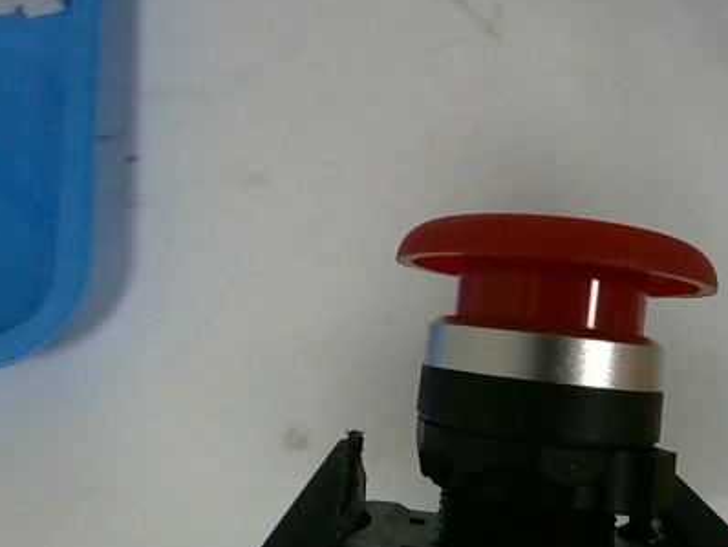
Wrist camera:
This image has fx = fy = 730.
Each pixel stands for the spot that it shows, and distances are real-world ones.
* **est. distance point (231, 119) to point (571, 21):** 16.8 cm
* **camera range gap point (116, 46) over point (196, 407):** 8.2 cm
* **point (231, 119) depth:** 34.4 cm
* **3D distance between point (116, 46) and point (333, 94):** 11.3 cm
* **point (571, 21) distance to camera:** 34.5 cm
* **which farther point (333, 94) vs point (611, 536):** point (333, 94)
* **sensor-to-point (620, 489) distance:** 7.5 cm
* **spatial distance point (196, 407) to point (611, 536):** 22.9 cm
